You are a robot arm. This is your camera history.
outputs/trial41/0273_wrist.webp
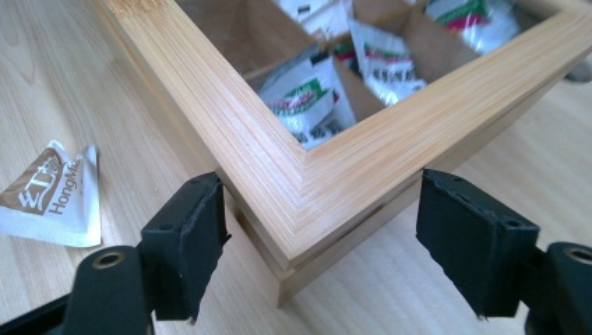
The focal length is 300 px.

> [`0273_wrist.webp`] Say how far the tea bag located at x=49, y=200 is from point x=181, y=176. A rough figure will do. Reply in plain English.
I'd say 0.07 meters.
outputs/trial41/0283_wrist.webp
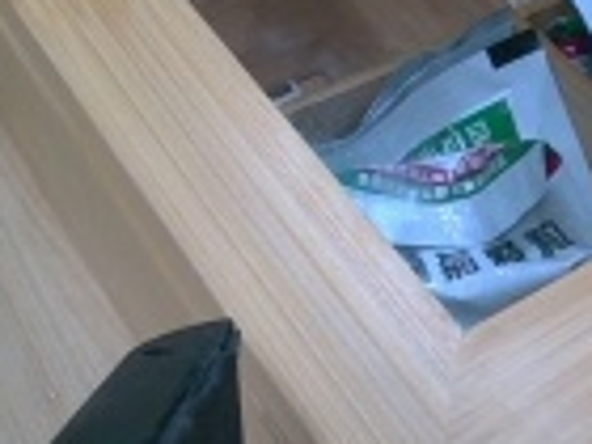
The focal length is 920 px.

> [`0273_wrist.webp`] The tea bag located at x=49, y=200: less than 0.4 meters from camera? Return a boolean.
True
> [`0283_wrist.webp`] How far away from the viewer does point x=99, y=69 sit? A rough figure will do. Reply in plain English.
The depth is 0.15 meters.
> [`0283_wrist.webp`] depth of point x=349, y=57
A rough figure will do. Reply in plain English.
0.23 meters, roughly.
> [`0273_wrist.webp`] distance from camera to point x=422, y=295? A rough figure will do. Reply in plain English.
0.17 meters, roughly.
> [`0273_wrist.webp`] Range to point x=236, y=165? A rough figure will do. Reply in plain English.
Roughly 0.08 meters.
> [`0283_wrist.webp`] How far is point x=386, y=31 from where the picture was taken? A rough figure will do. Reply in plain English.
Its depth is about 0.21 meters.
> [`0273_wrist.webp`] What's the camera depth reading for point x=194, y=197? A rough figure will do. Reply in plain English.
Approximately 0.08 meters.
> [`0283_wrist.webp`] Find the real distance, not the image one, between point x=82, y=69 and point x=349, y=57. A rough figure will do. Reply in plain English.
~0.10 meters
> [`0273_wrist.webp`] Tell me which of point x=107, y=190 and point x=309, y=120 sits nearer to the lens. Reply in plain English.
Point x=309, y=120 is closer to the camera.
